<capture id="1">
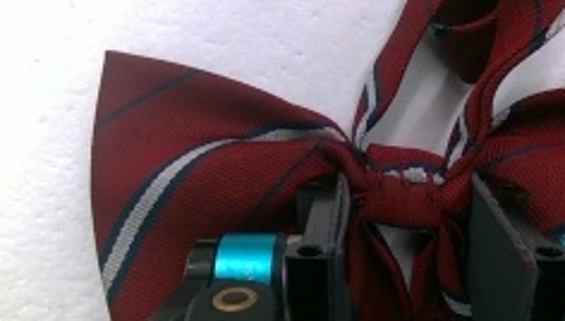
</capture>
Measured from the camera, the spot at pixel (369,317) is 9.3cm away.
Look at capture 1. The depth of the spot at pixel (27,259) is 12.3cm.
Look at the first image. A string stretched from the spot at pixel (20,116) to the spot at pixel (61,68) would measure 1.4cm.
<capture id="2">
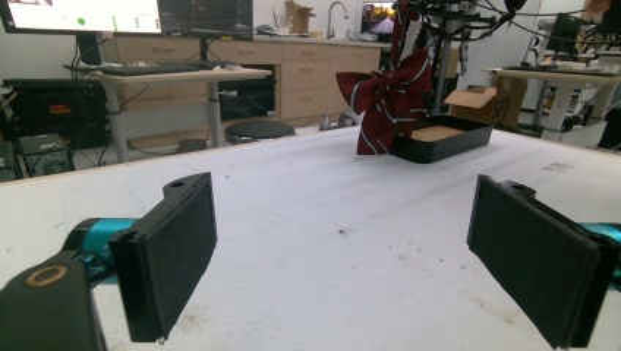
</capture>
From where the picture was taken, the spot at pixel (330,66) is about 312.5cm away.
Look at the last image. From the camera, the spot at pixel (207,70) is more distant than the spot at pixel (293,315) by 140.1cm.
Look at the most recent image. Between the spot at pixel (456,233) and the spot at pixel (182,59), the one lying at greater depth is the spot at pixel (182,59).
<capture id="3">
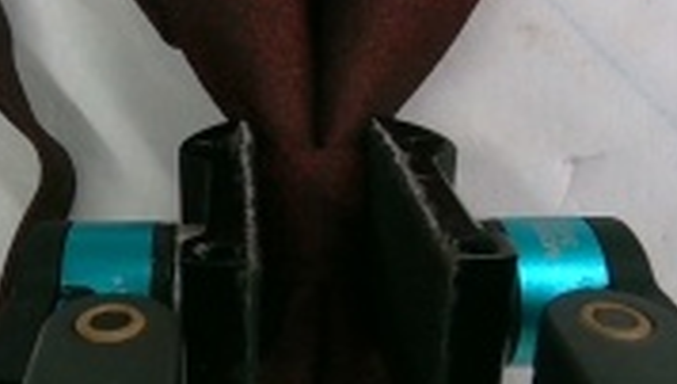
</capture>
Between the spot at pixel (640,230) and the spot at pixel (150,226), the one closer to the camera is the spot at pixel (150,226).
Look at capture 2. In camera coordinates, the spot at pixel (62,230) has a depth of 23.5cm.
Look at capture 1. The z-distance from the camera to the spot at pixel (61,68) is 12.7cm.
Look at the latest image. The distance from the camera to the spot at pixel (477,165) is 12.0cm.
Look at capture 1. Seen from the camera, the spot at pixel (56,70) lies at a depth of 12.7cm.
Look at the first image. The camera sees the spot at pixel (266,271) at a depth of 7.9cm.
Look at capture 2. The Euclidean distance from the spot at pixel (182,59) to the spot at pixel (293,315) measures 245.9cm.
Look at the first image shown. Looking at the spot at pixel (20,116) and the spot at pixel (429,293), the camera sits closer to the spot at pixel (429,293).
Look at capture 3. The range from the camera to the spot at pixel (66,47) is 12.4cm.
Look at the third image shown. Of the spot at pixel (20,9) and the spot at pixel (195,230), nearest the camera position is the spot at pixel (195,230).
